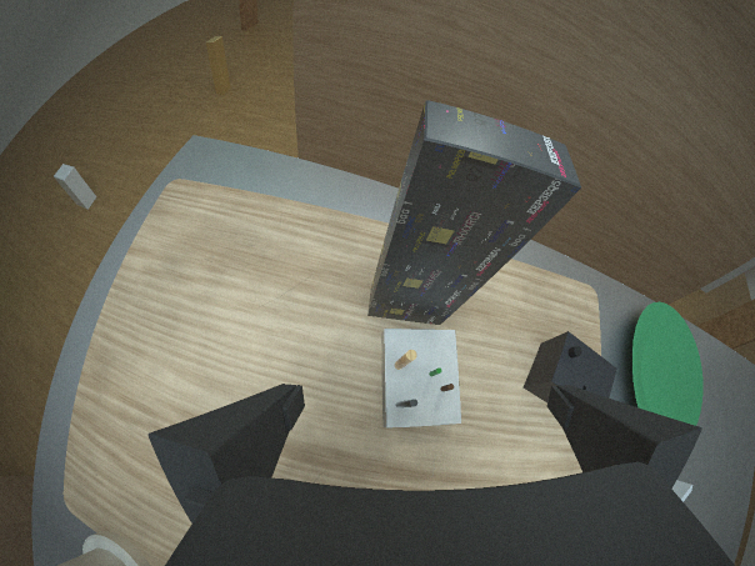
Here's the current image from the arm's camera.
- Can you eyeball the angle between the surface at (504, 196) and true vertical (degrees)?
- approximately 0°
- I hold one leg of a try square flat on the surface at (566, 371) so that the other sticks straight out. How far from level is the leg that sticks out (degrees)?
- approximately 90°
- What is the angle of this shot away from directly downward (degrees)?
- approximately 25°
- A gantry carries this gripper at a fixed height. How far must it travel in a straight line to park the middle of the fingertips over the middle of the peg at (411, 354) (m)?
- approximately 0.036 m
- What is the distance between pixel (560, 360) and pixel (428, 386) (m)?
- approximately 0.120 m
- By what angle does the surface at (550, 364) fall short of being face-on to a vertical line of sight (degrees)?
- approximately 89°
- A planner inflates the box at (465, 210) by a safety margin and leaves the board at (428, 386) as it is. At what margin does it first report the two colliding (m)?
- approximately 0.009 m
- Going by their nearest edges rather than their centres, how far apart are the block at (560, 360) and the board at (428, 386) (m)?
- approximately 0.075 m
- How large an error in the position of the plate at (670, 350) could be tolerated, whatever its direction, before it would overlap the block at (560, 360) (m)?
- approximately 0.060 m
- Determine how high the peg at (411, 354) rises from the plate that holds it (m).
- approximately 0.046 m
